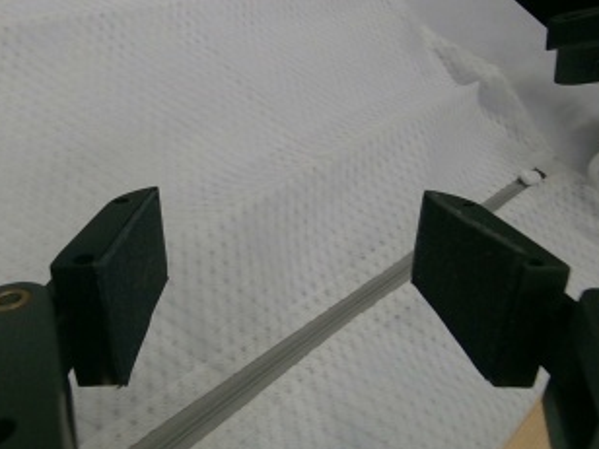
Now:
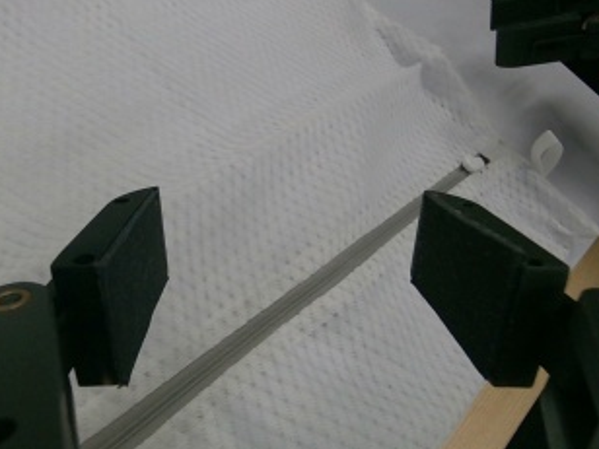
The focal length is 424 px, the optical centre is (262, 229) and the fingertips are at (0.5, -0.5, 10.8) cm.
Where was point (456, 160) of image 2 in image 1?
[513, 173]
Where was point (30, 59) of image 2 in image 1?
[128, 69]
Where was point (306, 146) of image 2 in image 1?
[377, 153]
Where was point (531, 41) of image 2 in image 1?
[593, 60]
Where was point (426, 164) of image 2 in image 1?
[485, 176]
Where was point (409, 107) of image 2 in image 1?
[467, 123]
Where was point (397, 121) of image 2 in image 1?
[457, 135]
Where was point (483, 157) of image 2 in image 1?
[540, 172]
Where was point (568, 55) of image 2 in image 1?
out of view
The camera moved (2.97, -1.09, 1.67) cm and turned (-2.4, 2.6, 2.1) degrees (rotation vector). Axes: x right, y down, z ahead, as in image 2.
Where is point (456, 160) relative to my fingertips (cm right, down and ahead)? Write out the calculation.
Same point in image 1: (513, 173)
Lens distortion: small
Corrected for the turn = (513, 173) rotated by (2.4, -2.6, -2.1) degrees = (487, 148)
Disparity in x = 487 - 456 = 31 px
Pixels from centre = 487 - 262 = 225 px
Depth = (focal length * move right - pixels from centre * move ahead) / disparity = (424 * 2.97 - 225 * 1.67) / 31 = (1259.28 - 375.75) / 31 = 883.53 / 31 = 28.5 cm
Right of the camera = (x - centre x) * depth / focal length = (456 - 262) * 28.5 / 424 = 13.0 cm
Down from the camera = (y - centre y) * depth / focal length = (160 - 229) * 28.5 / 424 = -4.6 cm
From the fingertips = (right, down, depth) - fingertips = (13.0, -4.6, 28.5) - (0.5, -0.5, 10.8) = (12.5, -4.1, 17.7) cm
Would the fingertips close on that exact spot? no
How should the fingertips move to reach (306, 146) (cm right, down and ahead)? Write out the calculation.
Same point in image 1: (377, 153)
Lens distortion: small
Corrected for the turn = (377, 153) rotated by (2.4, -2.6, -2.1) degrees = (354, 132)
Disparity in x = 354 - 306 = 48 px
Pixels from centre = 354 - 262 = 92 px
Depth = (focal length * move right - pixels from centre * move ahead) / disparity = (424 * 2.97 - 92 * 1.67) / 48 = (1259.28 - 153.64) / 48 = 1105.64 / 48 = 23.0 cm
Right of the camera = (x - centre x) * depth / focal length = (306 - 262) * 23.0 / 424 = 2.4 cm
Down from the camera = (y - centre y) * depth / focal length = (146 - 229) * 23.0 / 424 = -4.5 cm
From the fingertips = (right, down, depth) - fingertips = (2.4, -4.5, 23.0) - (0.5, -0.5, 10.8) = (1.9, -4.0, 12.2) cm
Would the fingertips close on that exact spot? no
